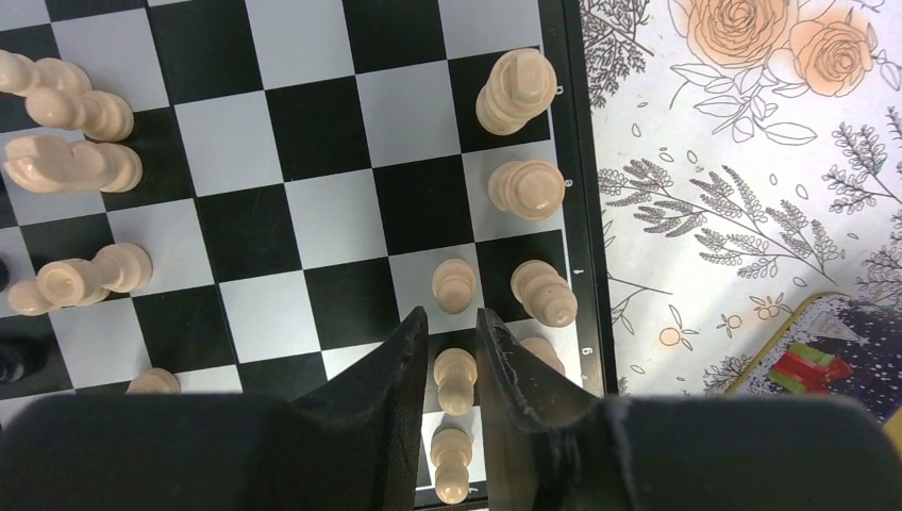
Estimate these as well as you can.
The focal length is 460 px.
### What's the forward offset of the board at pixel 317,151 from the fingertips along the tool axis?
approx. 4.9 centimetres

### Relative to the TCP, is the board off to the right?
no

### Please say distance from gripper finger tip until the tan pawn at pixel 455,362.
approx. 2.4 centimetres

